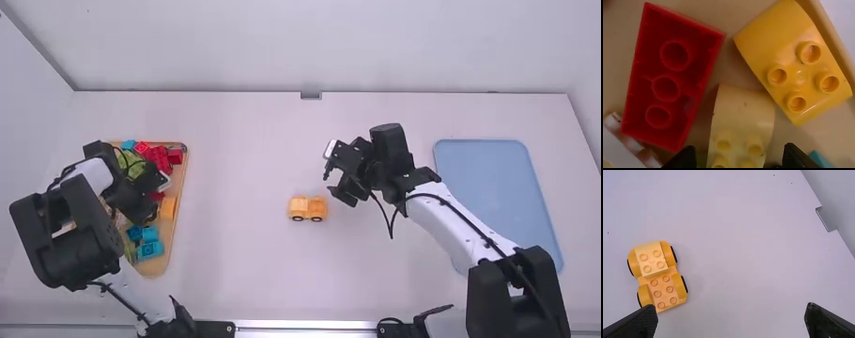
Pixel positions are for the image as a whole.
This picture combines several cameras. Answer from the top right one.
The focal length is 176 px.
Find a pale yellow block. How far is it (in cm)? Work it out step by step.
Position in the image: (742, 109)
Opposite edges: (710, 128), (771, 138)
Span in pixels = sqrt((771 - 710)^2 + (138 - 128)^2) = 62 px
Physical span ≈ 3.2 cm
Distance = focal length * physical span / span in pixels = 176 * 3.2 / 62 = 9.1 cm
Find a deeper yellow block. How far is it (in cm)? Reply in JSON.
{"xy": [794, 57], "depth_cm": 7.5}
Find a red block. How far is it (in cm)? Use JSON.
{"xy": [697, 44], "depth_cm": 7.7}
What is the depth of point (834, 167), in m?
0.122
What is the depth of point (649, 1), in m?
0.088
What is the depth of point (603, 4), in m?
0.089
